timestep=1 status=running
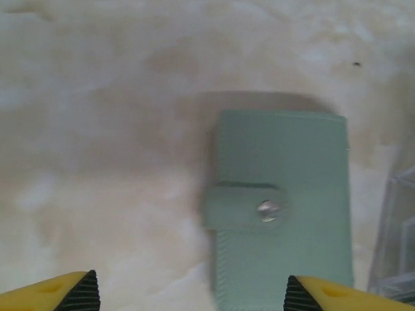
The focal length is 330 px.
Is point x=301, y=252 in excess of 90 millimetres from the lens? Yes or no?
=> Yes.
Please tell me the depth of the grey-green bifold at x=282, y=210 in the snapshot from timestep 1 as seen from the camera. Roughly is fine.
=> 167 millimetres.
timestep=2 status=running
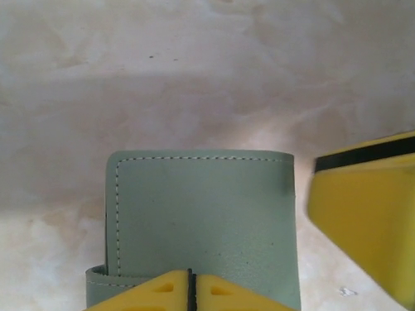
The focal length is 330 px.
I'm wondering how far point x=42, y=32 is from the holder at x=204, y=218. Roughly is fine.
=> 118 millimetres.
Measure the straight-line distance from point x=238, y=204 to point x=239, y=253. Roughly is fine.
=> 17 millimetres.
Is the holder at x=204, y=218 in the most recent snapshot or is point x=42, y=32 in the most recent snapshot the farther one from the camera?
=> Point x=42, y=32 in the most recent snapshot.
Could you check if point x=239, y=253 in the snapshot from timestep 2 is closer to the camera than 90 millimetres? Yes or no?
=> No.
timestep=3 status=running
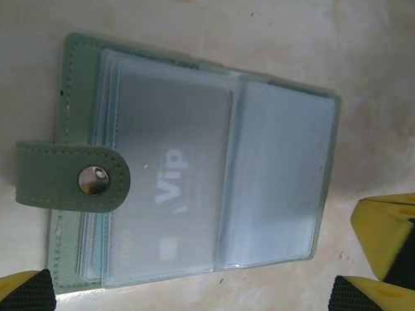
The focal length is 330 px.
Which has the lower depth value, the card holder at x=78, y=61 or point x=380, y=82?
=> The card holder at x=78, y=61.
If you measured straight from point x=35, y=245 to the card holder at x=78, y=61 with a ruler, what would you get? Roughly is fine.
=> 75 millimetres.
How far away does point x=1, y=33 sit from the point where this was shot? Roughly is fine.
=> 112 millimetres.
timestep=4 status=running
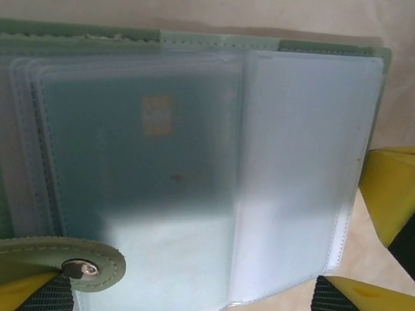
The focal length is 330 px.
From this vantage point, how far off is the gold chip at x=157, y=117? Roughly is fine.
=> 89 millimetres.
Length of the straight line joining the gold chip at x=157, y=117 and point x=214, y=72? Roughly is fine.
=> 21 millimetres.
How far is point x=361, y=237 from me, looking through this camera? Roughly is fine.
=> 178 millimetres.
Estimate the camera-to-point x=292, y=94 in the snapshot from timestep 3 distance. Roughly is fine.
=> 187 millimetres.
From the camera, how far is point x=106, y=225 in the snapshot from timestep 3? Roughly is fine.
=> 136 millimetres.
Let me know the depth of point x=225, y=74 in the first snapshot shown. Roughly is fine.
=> 194 millimetres.
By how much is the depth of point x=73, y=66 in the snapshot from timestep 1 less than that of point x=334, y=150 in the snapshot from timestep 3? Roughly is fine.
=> 30 millimetres.
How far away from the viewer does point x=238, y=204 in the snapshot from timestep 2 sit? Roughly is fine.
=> 115 millimetres.
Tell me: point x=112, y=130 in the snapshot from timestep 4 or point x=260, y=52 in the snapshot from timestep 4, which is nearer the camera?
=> Point x=112, y=130 in the snapshot from timestep 4.
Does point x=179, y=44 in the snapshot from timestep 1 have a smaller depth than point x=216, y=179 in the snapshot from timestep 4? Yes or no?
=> No.
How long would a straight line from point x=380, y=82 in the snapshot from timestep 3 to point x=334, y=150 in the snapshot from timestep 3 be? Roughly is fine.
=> 62 millimetres.
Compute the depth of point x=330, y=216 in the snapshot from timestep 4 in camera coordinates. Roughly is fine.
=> 143 millimetres.
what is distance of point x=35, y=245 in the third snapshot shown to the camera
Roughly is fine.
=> 126 millimetres.
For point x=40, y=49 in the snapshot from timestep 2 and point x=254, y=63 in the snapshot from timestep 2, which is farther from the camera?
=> Point x=254, y=63 in the snapshot from timestep 2.
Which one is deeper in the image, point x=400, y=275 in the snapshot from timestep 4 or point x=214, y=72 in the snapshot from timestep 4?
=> Point x=400, y=275 in the snapshot from timestep 4.
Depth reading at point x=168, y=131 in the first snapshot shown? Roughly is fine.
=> 184 millimetres.
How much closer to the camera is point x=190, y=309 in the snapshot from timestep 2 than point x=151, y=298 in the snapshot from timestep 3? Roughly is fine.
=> 88 millimetres.
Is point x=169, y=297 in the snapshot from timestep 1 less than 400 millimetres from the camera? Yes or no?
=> Yes.
